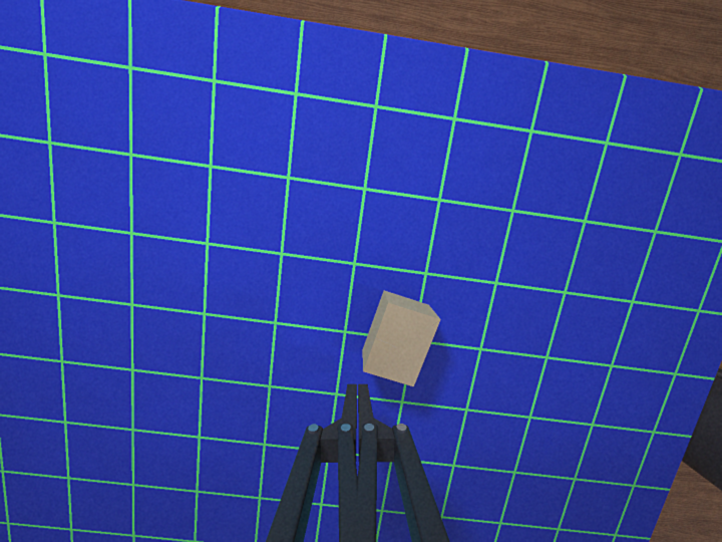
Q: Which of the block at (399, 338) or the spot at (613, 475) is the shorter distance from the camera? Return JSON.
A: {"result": "block at (399, 338)"}
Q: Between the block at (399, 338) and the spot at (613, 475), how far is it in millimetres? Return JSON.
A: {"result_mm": 217}
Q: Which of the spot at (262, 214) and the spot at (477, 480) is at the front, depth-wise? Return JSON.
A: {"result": "spot at (262, 214)"}
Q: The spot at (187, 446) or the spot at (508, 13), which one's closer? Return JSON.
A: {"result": "spot at (187, 446)"}
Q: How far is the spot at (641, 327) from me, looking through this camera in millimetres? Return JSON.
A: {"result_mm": 199}
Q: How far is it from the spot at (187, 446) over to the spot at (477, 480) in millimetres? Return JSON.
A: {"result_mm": 223}
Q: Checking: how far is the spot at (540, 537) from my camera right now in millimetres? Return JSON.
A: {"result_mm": 231}
